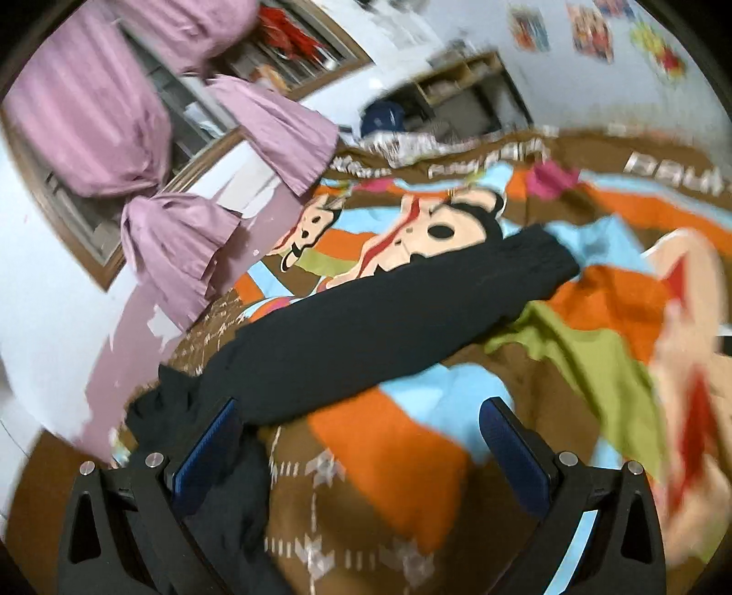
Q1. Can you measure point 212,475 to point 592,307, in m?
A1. Around 0.286 metres, point to point.

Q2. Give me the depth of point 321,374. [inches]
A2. Point 321,374 sits about 10.6 inches away.

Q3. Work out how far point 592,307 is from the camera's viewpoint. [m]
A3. Roughly 0.187 metres.

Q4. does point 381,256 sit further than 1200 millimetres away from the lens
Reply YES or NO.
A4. NO.

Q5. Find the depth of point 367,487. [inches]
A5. It's about 7.0 inches away.

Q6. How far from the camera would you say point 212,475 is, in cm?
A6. Depth: 7.6 centimetres.

